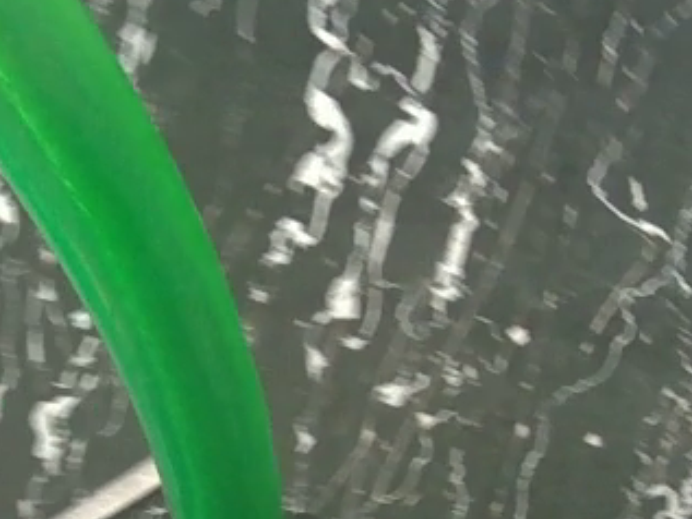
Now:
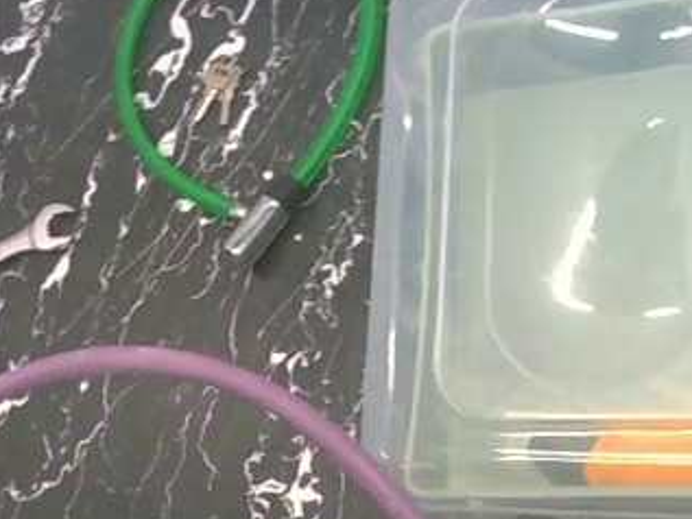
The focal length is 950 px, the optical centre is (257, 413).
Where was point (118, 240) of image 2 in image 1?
[302, 457]
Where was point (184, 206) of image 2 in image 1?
[391, 396]
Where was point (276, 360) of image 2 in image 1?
out of view
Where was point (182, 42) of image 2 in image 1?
[334, 134]
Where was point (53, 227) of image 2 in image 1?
hidden
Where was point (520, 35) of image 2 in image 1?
out of view
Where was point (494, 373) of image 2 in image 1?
out of view
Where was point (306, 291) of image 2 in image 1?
out of view
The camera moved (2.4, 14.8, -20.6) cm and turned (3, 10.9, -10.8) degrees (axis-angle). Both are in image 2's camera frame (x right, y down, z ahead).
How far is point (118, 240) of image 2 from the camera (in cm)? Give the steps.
In image 1: (302, 457)
Lens distortion: small
Without the rotation = (302, 457) rotated by (-3, -10.9, 10.8) degrees = (107, 498)
Shift in y = 498 - 240 = 258 px
Pixels from centre = 498 - 413 = 85 px
Depth = (focal length * move down - pixels from centre * move ahead) / shift = (950 * 14.8 - 85 * (-20.6)) / 258 = (14060 - (-1751)) / 258 = 15811 / 258 = 61.3 cm
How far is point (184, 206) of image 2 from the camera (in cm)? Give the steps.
In image 1: (391, 396)
Lens distortion: small
Without the rotation = (391, 396) rotated by (-3, -10.9, 10.8) degrees = (207, 454)
Shift in y = 454 - 206 = 248 px
Pixels from centre = 454 - 413 = 41 px
Depth = (focal length * move down - pixels from centre * move ahead) / shift = (950 * 14.8 - 41 * (-20.6)) / 248 = (14060 - (-844.6)) / 248 = 14904.6 / 248 = 60.1 cm
